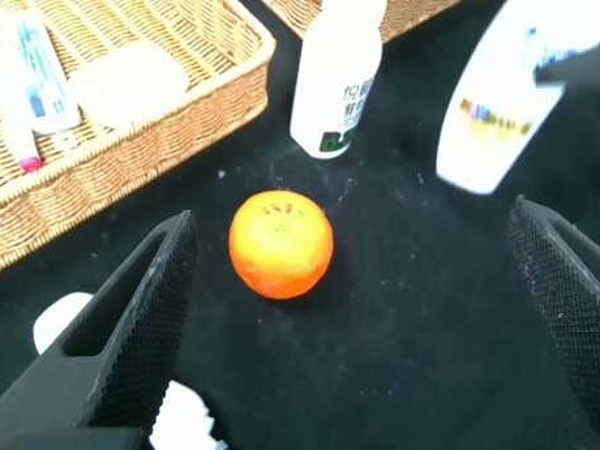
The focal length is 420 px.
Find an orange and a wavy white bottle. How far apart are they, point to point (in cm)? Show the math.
Orange: pixel (282, 232), depth ≈ 26.8 cm
Wavy white bottle: pixel (343, 39), depth ≈ 28.5 cm
Gap across the image ≈ 13.7 cm
Depth gap = 28.5 − 26.8 = 1.7 cm
Distance = √(gap across the image² + depth gap²) = √(13.7² + 1.7²) = 13.8 cm
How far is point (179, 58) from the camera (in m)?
0.40
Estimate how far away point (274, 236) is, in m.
0.27
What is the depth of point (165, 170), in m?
0.35
